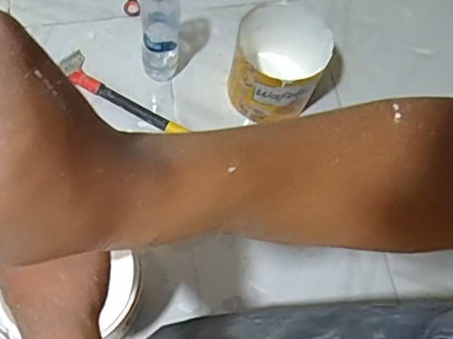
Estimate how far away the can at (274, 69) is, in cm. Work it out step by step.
Opposite edges: (280, 2), (280, 118)
True span ≈ 20.0 cm
Span in the image = 118 - 2 = 116 px
Focal length ≈ 530 px
Depth = focal length * true span / span in the image = 530 * 20.0 / 116 = 91.4 cm
